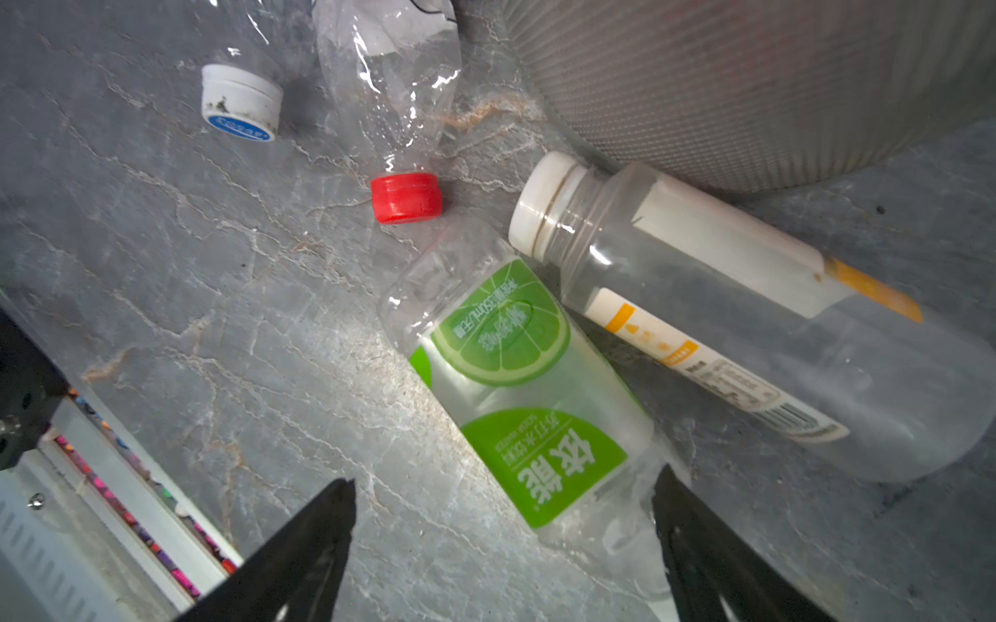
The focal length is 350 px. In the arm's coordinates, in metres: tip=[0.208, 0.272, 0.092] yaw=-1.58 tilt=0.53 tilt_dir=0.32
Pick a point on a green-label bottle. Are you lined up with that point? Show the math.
Green-label bottle: at (516, 386)
Going straight down, the gripper lands at: (513, 460)
Error right in the image ~ 0.002 m
Error up in the image ~ 0.024 m
Image right, in the arm's axes = (cos(yaw), sin(yaw)) = (cos(-1.58), sin(-1.58)) = (-0.009, -1.000)
Image up, in the arm's axes = (-sin(yaw), cos(yaw)) = (1.000, -0.009)
Move = error right * image right + error up * image up = 0.002 * (-0.009, -1.000) + 0.024 * (1.000, -0.009) = (0.024, -0.002) m
Target = tip + move = (0.208, 0.272) + (0.024, -0.002) = (0.232, 0.270) m
Length of the move = sqrt(0.024**2 + (-0.002)**2) = 0.024 m
Lined up (within 0.02 m)? 0.024 >= 0.02, so no
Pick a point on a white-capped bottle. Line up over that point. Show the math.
White-capped bottle: at (701, 302)
Going straight down, the gripper lands at: (513, 460)
Error right in the image ~ 0.061 m
Error up in the image ~ 0.051 m
Image right, in the arm's axes = (cos(yaw), sin(yaw)) = (cos(-1.58), sin(-1.58)) = (-0.009, -1.000)
Image up, in the arm's axes = (-sin(yaw), cos(yaw)) = (1.000, -0.009)
Move = error right * image right + error up * image up = 0.061 * (-0.009, -1.000) + 0.051 * (1.000, -0.009) = (0.050, -0.061) m
Target = tip + move = (0.208, 0.272) + (0.050, -0.061) = (0.258, 0.211) m
Length of the move = sqrt(0.050**2 + (-0.061)**2) = 0.079 m
Lined up before moving (within 0.02 m)? 0.079 >= 0.02, so no
